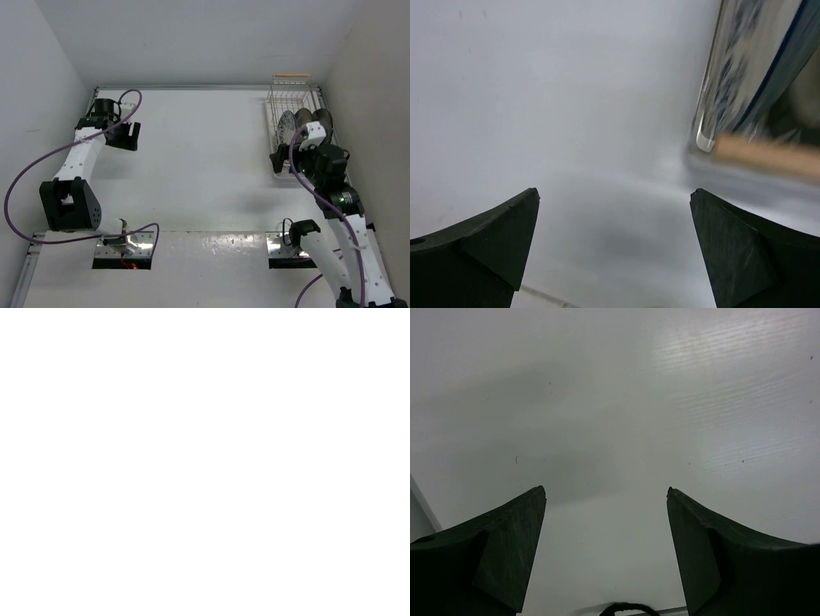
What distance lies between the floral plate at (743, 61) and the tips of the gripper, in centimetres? 24.0 centimeters
